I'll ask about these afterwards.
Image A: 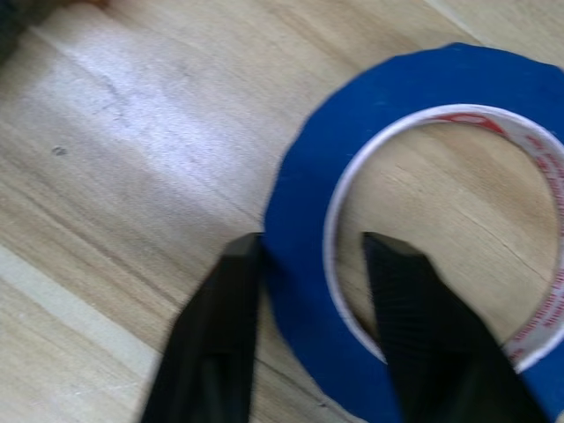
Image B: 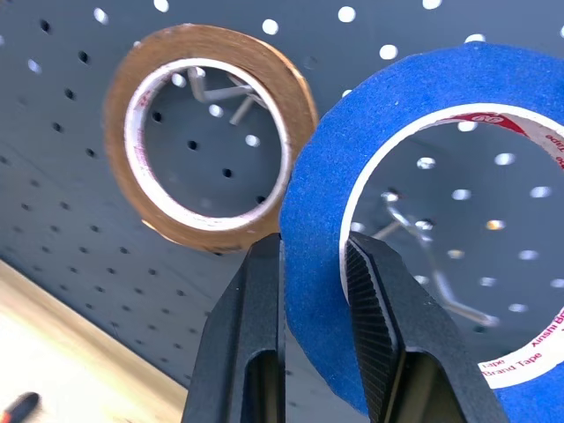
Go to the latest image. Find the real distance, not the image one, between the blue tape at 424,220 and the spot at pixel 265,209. 76 mm.
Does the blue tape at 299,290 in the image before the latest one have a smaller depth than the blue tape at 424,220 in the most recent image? Yes.
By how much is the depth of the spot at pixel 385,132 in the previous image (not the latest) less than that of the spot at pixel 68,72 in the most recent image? 88 mm.
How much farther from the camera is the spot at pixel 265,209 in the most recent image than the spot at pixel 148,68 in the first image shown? 62 mm.
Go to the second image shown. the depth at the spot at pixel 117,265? 243 mm.
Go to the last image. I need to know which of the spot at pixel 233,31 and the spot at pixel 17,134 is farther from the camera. The spot at pixel 17,134.
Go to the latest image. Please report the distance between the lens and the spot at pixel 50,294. 275 mm.
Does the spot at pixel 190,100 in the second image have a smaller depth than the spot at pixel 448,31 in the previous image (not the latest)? No.
